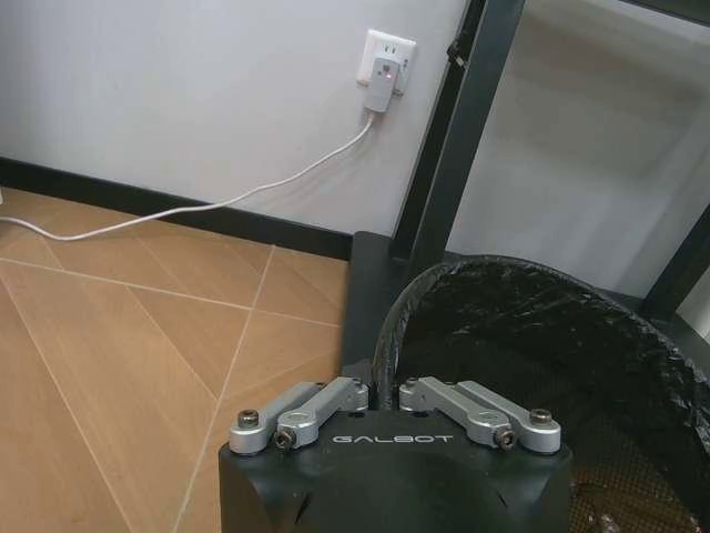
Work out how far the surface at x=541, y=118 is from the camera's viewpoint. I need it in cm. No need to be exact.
79 centimetres or so.
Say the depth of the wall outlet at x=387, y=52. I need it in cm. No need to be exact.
73 centimetres.
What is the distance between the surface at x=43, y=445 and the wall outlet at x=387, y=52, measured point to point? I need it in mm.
The distance is about 718 millimetres.
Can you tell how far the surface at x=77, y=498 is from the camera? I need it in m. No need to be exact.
That's 0.41 metres.
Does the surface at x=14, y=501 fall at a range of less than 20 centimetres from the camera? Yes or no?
No.
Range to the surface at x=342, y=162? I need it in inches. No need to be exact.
33 inches or so.
